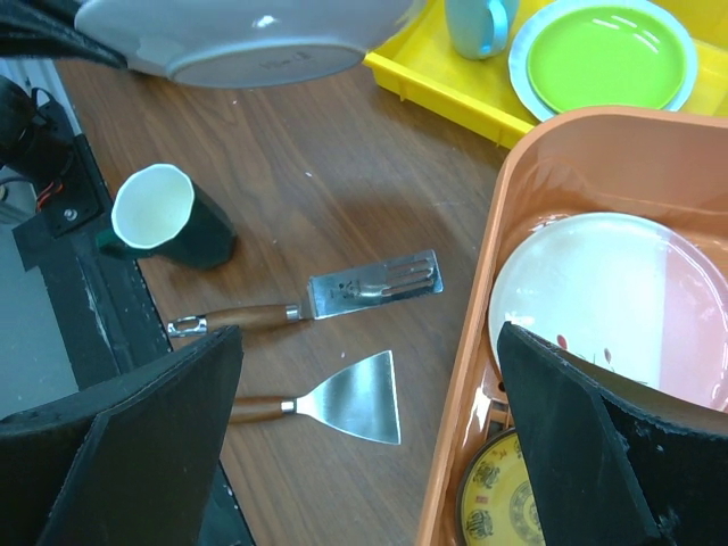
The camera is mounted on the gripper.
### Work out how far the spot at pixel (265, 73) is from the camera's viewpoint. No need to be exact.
~0.28 metres

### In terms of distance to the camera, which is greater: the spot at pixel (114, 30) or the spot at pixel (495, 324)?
the spot at pixel (495, 324)

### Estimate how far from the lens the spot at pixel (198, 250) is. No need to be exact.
~0.44 metres

